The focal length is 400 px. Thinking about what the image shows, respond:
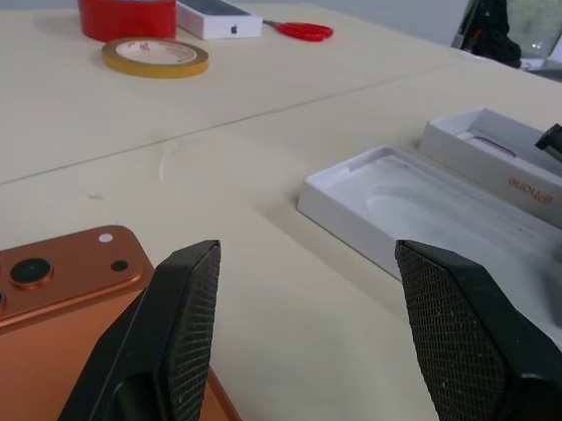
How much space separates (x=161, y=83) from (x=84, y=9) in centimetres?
16.8

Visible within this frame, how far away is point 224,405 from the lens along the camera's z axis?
0.419ft

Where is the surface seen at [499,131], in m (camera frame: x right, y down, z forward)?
(0.198, -0.072, 0.363)

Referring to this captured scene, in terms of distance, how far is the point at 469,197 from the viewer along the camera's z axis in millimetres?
274

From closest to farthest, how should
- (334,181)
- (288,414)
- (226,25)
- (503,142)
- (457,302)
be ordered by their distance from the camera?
(457,302)
(288,414)
(334,181)
(503,142)
(226,25)

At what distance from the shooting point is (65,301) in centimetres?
14.8

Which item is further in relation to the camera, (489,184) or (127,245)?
(489,184)

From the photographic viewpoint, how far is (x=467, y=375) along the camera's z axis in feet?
0.218

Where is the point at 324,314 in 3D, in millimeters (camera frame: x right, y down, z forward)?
(19, 45, 172)

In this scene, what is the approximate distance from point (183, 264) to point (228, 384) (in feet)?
0.257

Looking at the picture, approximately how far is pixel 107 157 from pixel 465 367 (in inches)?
9.45

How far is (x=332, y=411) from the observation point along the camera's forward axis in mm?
135

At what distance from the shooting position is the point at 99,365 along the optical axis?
0.060 metres

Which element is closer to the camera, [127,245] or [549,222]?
[127,245]

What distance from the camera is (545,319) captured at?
0.619ft

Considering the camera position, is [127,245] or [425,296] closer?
[425,296]

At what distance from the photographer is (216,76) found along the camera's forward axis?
0.406m

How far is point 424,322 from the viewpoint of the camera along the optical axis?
87 mm

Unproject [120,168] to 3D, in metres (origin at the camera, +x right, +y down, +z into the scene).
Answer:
(-0.099, -0.026, 0.243)

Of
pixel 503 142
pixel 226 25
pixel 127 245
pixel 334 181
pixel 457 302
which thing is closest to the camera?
pixel 457 302

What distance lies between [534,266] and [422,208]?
69mm

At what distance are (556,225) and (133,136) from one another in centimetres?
29.6

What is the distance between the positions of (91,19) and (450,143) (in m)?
0.401
